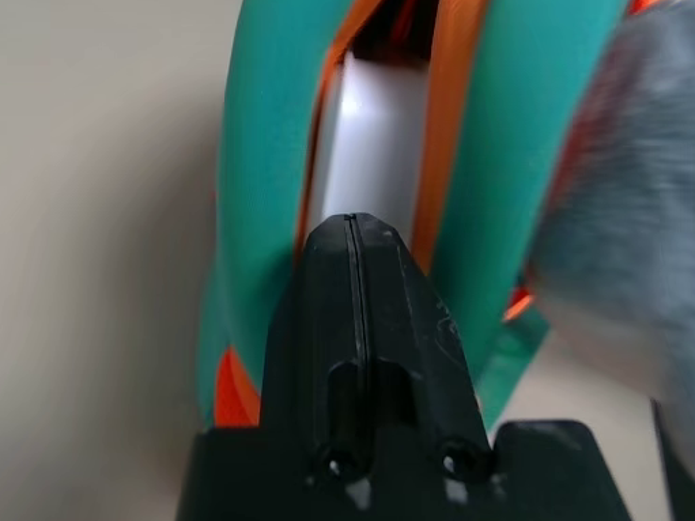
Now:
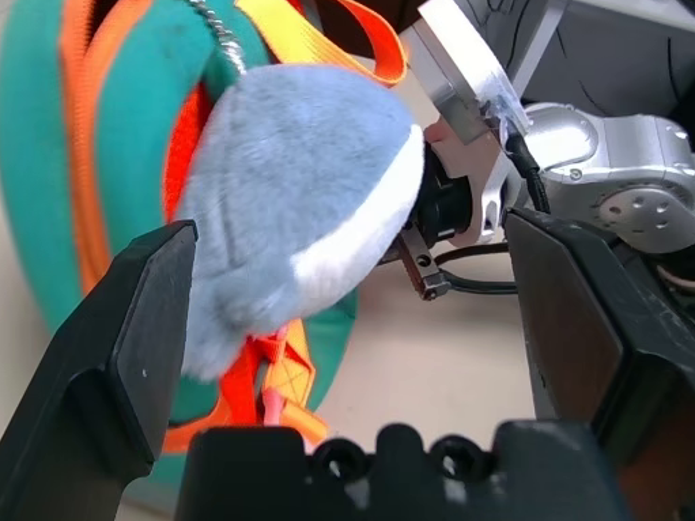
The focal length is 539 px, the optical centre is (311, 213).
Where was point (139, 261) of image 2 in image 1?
on the gripper
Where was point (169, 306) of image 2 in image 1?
on the gripper
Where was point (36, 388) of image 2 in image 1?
on the gripper
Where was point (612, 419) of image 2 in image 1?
on the gripper
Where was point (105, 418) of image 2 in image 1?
on the gripper
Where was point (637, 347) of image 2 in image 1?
on the gripper
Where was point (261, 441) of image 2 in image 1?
on the gripper
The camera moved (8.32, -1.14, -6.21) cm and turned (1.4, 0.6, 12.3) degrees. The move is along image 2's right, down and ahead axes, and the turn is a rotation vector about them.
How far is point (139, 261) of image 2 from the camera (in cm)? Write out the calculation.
Same point in image 1: it moves with the camera, so can't triangulate
Depth by eye ≈ 9.9 cm
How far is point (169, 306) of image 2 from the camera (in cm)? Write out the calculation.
Same point in image 1: it moves with the camera, so can't triangulate
Depth by eye ≈ 10.6 cm
